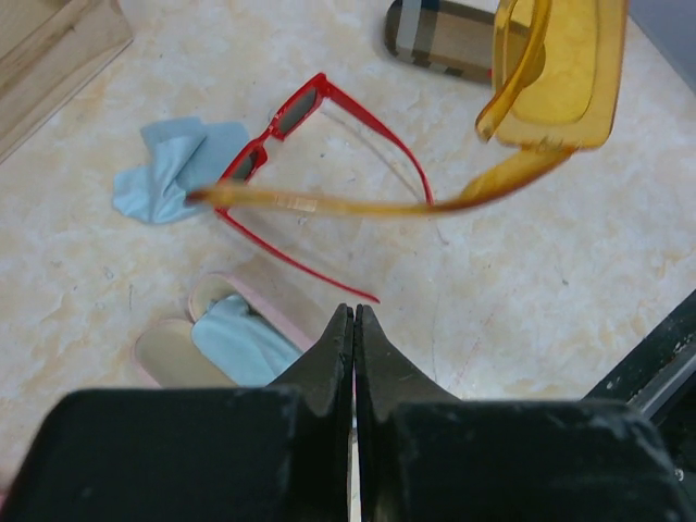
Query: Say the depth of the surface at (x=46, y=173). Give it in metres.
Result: around 0.331 metres
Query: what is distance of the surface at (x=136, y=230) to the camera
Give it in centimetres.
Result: around 33.3 centimetres
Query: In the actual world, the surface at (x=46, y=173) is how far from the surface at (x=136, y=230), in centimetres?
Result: around 8.4 centimetres
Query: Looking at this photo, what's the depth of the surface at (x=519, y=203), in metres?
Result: around 0.399 metres
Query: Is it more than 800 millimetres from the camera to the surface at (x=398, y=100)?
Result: no
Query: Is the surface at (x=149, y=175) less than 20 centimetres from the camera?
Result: no
